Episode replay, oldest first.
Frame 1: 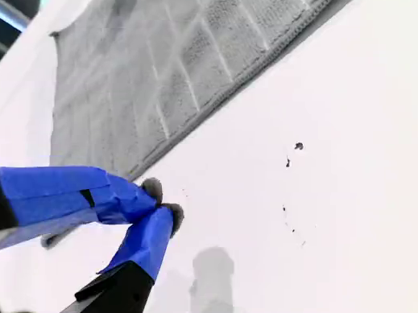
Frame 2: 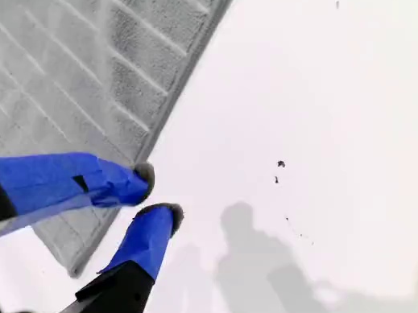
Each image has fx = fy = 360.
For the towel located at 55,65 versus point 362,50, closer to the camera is point 362,50.
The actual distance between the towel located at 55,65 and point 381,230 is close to 26.6 cm.
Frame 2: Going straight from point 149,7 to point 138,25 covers 1.4 cm.
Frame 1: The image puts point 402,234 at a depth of 11.9 cm.
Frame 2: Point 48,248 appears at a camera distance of 29.2 cm.
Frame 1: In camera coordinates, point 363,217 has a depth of 12.9 cm.
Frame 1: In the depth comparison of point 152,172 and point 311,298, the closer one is point 311,298.
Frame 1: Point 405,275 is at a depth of 11.3 cm.
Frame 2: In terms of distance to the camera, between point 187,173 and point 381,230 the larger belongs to point 187,173.
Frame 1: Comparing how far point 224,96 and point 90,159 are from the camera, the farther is point 90,159.
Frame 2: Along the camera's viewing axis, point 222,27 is 21.3 cm out.
